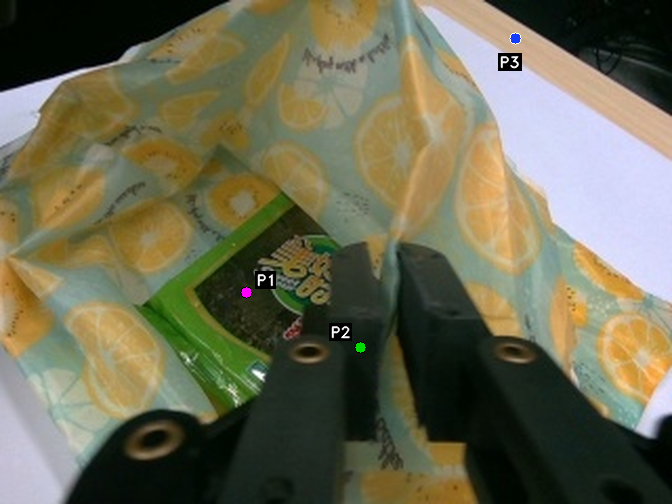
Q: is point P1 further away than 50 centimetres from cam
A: nope
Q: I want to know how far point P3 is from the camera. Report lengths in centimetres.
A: 46.1 centimetres.
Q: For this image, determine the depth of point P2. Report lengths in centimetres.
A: It's 8.1 centimetres away.
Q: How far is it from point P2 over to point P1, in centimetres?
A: I get 15.9 centimetres.
